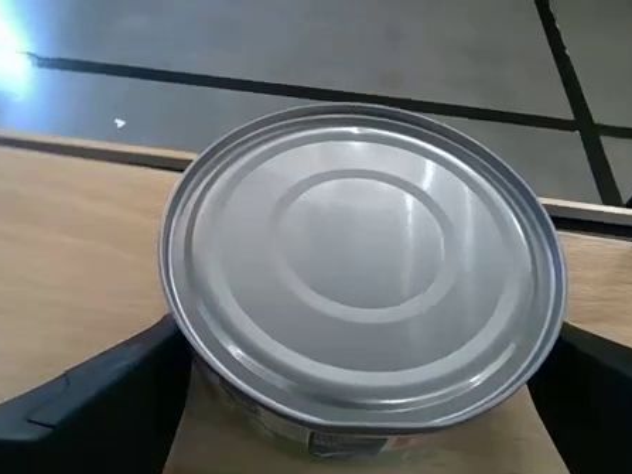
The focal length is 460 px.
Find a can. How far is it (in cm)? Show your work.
Position in the image: (364, 280)
Endpoints: (160, 263), (564, 278)
Span in pixels = sqrt((564 - 160)**2 + (278 - 263)**2) = 404 px
Real span ~ 8.0 cm
Distance = focal length * real span / span in pixels = 460 * 8.0 / 404 = 9.1 cm
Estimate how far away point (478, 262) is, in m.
0.10
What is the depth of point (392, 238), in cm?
9.8
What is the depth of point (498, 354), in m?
0.09
